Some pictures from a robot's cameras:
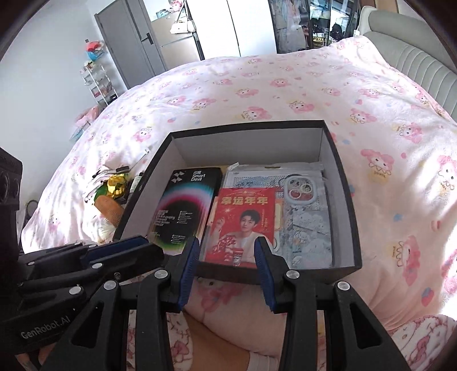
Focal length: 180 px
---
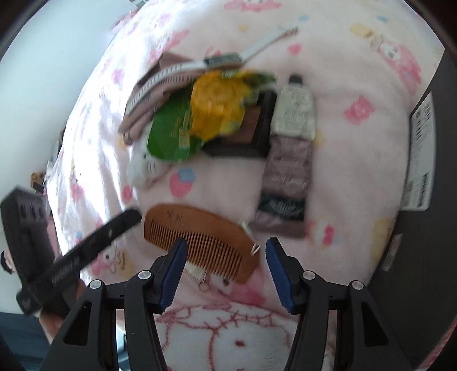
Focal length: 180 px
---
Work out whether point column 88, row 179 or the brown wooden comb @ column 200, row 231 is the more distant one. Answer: point column 88, row 179
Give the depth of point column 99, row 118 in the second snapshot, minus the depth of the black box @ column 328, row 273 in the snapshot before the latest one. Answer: 5.3 inches
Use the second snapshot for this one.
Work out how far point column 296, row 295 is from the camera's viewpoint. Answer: 2.6 inches
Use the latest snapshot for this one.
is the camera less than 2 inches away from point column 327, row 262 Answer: no
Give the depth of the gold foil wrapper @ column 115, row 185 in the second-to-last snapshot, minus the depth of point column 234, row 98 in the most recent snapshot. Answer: 9.3 inches
